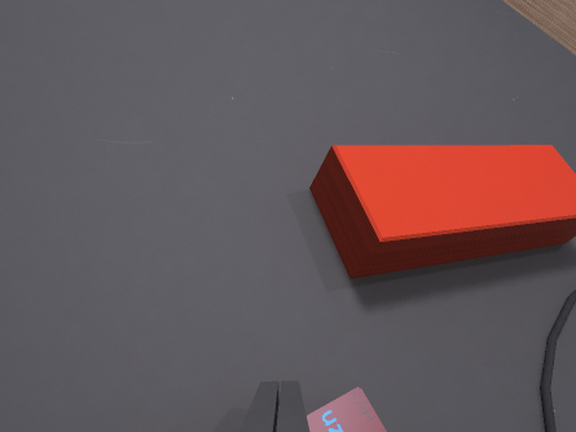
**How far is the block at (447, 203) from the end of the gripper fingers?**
116 mm

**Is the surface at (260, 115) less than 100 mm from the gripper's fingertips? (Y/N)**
N

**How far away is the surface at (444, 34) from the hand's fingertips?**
365 mm

